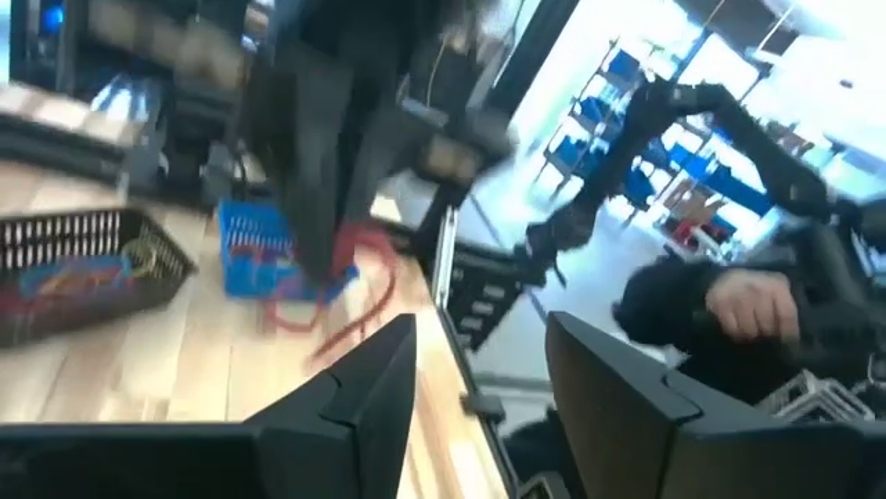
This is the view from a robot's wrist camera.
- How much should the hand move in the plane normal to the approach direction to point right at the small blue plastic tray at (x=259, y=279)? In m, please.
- Left 0.216 m, then down 0.139 m.
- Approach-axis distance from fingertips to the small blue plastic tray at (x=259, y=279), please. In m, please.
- Approx. 0.355 m.
